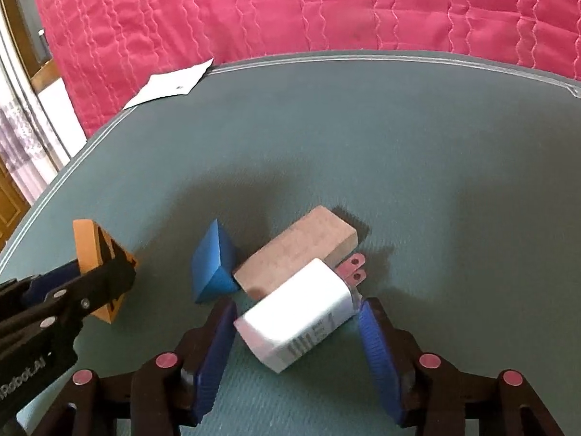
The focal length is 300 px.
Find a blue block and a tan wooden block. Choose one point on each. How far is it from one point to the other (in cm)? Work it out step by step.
Blue block: at (213, 261), depth: about 13.6 cm
Tan wooden block: at (320, 233), depth: about 14.4 cm
Offset across the image: about 5.2 cm
Depth offset = 14.4 - 13.6 = 0.8 cm
Total distance = sqrt(offset across the image^2 + depth offset^2) = sqrt(5.2^2 + 0.8^2) = 5.3 cm
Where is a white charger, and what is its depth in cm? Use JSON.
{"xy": [309, 304], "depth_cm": 10.7}
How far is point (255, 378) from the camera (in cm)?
11.8
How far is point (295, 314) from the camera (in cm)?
10.6
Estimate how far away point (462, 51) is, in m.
0.298
